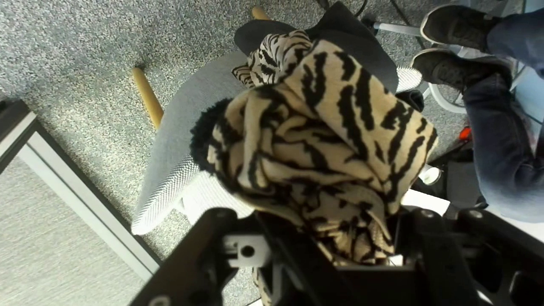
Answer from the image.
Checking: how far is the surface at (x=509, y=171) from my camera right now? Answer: Approx. 711 mm
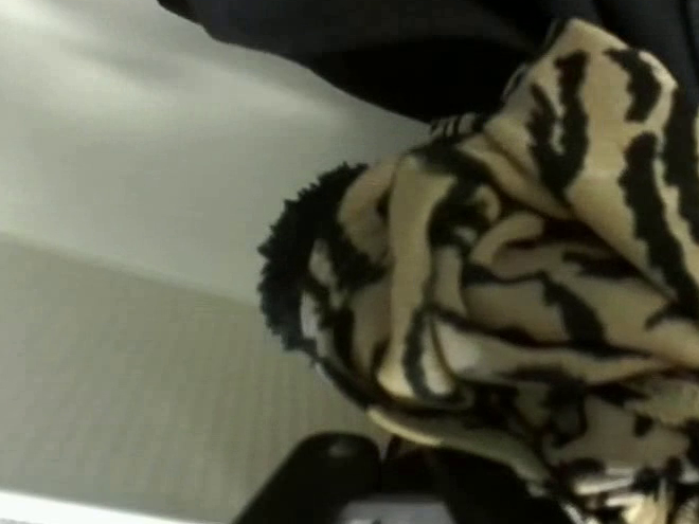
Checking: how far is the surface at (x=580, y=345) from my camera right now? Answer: Approx. 103 mm
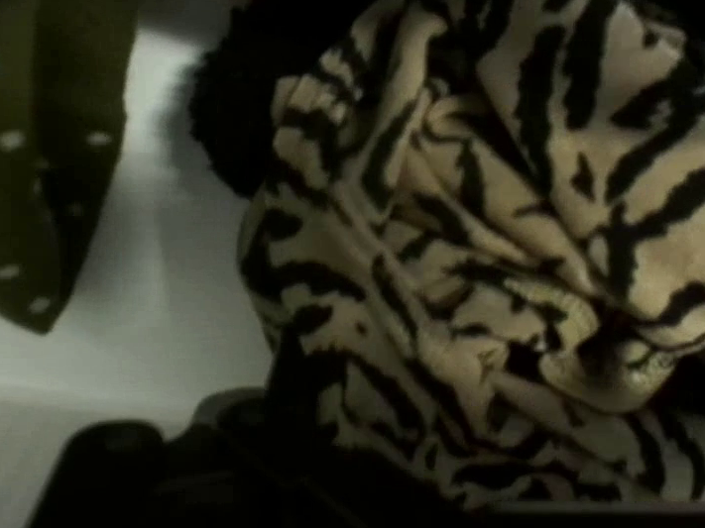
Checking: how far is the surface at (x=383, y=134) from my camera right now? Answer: Approx. 132 mm
